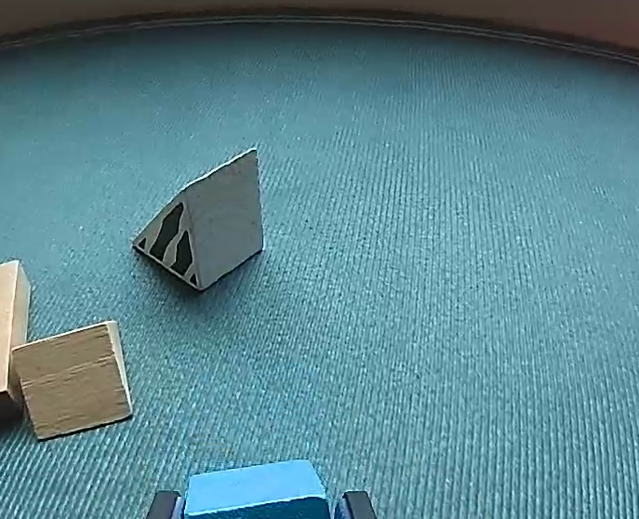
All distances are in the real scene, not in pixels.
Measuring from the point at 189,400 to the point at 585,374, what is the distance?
0.395ft

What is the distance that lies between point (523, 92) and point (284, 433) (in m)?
0.259

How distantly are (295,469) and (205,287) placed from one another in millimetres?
86

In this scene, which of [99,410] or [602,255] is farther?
[602,255]

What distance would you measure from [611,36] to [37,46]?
472mm

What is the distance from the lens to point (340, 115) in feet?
0.936

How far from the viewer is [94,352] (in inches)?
5.89

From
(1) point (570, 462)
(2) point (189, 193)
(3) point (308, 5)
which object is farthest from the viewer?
(3) point (308, 5)

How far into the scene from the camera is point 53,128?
29.2 centimetres

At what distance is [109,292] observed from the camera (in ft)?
0.622

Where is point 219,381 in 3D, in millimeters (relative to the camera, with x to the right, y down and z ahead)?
(-29, 35, 161)

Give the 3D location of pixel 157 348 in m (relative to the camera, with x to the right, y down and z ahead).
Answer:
(-0.050, 0.027, 0.170)

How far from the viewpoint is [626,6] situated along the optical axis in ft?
1.287

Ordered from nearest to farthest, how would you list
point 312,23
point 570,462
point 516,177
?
point 570,462
point 516,177
point 312,23

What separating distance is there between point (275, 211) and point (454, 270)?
0.238 feet

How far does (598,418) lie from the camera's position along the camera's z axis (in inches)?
5.87

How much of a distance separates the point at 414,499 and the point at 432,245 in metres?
0.101

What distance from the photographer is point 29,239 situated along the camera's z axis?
0.216 metres

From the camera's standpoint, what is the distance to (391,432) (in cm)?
14.7

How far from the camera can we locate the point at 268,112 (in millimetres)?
290

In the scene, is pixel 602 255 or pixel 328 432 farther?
pixel 602 255

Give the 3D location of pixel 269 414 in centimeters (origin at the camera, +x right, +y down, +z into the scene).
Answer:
(-1.4, 4.2, 15.2)

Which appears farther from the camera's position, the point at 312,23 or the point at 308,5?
the point at 308,5
